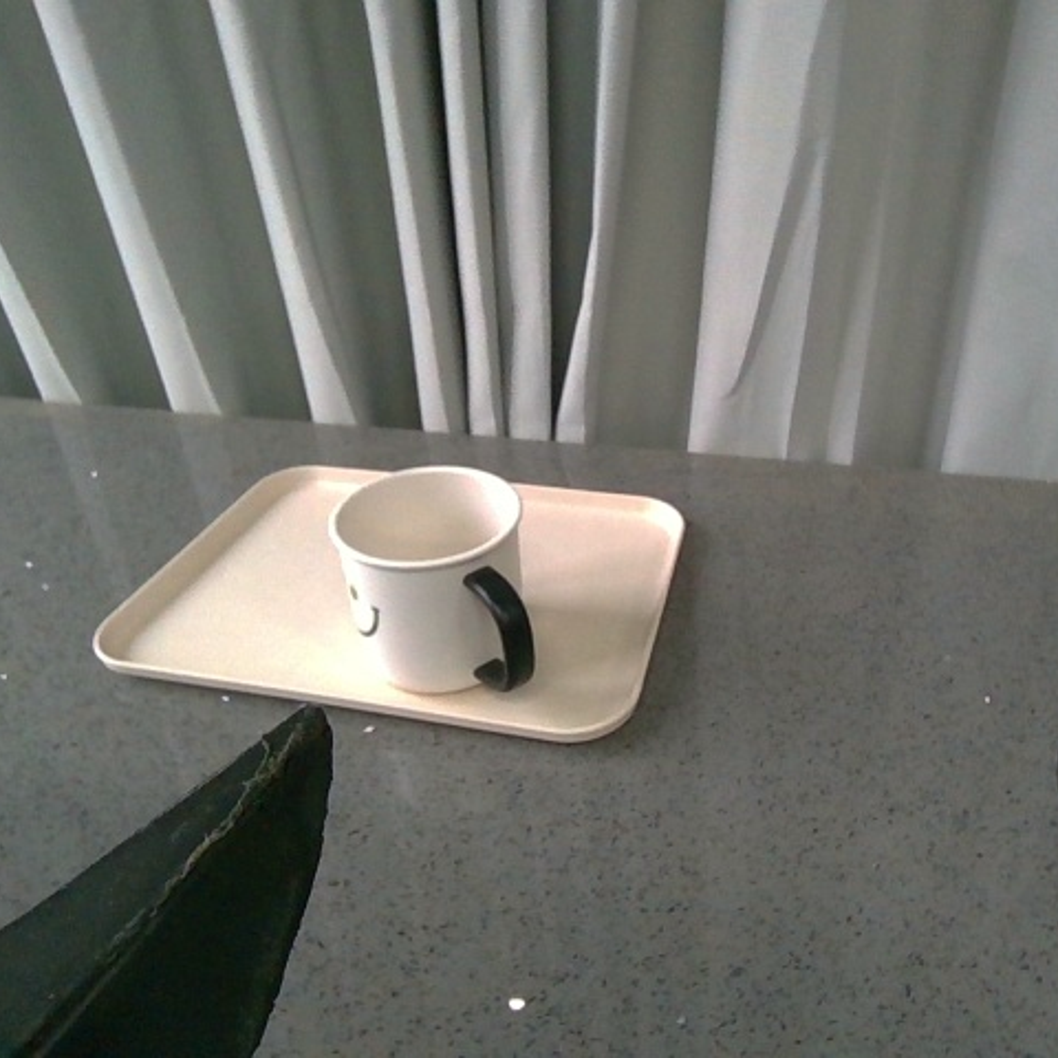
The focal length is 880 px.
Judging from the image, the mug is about 120 mm long.
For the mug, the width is 82 mm.
